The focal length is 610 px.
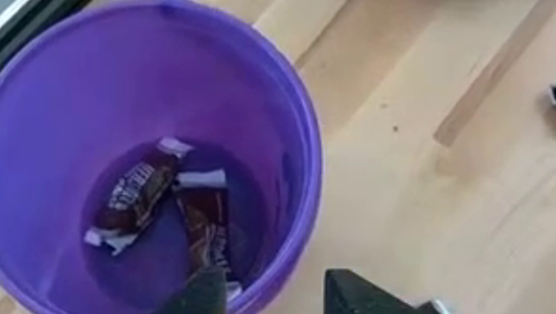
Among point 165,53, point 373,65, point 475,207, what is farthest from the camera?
point 373,65

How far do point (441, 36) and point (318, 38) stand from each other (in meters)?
0.077

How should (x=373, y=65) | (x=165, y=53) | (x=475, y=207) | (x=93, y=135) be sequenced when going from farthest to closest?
1. (x=373, y=65)
2. (x=475, y=207)
3. (x=93, y=135)
4. (x=165, y=53)

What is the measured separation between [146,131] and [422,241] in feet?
0.559

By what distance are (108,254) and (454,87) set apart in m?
0.230

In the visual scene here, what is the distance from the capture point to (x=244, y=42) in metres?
0.270

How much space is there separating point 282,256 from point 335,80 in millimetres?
181

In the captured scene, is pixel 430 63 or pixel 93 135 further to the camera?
pixel 430 63

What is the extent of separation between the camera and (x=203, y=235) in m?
0.338

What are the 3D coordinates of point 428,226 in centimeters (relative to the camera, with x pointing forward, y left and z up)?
(35.6, -8.4, -4.0)

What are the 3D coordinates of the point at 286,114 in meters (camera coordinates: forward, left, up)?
(0.275, -0.003, 0.019)

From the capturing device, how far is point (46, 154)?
298 millimetres

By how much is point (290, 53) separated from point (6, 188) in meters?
0.198

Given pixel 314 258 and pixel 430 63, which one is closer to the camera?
pixel 314 258

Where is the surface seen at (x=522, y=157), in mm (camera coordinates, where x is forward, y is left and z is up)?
(372, -142, -1)

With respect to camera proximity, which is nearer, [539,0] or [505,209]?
[505,209]

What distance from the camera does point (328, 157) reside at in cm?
36.9

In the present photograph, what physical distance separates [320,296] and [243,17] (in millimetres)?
184

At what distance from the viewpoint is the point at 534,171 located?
0.369 metres

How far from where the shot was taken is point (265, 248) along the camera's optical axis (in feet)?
1.102

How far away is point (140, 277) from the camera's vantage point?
1.099ft

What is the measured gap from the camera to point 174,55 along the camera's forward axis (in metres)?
0.301

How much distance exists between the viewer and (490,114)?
0.381 m
